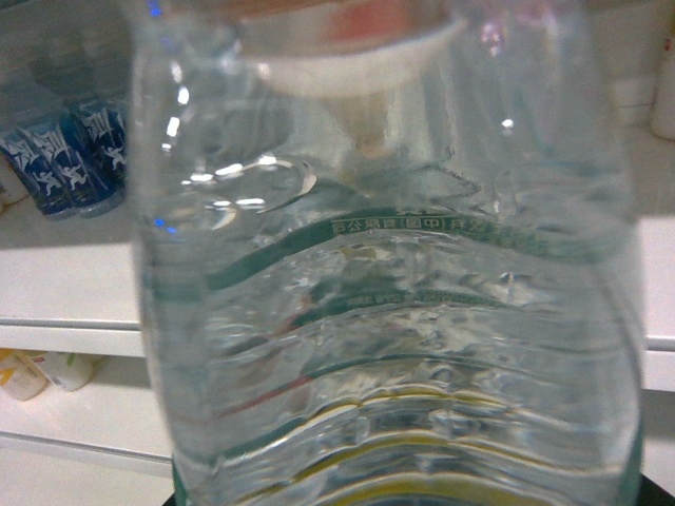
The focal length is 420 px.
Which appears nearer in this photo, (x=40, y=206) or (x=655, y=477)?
(x=655, y=477)

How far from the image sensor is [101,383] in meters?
0.78

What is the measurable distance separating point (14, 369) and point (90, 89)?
522 mm

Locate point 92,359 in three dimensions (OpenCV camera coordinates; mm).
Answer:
(-490, 185, 805)

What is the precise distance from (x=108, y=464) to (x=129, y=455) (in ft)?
0.19

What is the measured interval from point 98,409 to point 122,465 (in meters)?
0.13

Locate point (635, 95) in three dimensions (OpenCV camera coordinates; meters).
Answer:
(0.328, -0.192, 0.474)

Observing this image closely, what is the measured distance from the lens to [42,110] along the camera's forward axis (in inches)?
21.78

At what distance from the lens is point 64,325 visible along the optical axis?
1.418ft

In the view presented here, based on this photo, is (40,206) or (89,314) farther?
(40,206)

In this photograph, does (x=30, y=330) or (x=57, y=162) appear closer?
(x=30, y=330)

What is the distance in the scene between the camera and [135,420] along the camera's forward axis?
27.24 inches

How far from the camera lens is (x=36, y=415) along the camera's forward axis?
747 mm

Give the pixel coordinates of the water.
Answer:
(390,317)

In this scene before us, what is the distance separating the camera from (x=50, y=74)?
0.56m

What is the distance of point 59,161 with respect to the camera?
1.921 ft

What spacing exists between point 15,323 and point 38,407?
418 mm

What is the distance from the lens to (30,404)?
0.77 meters
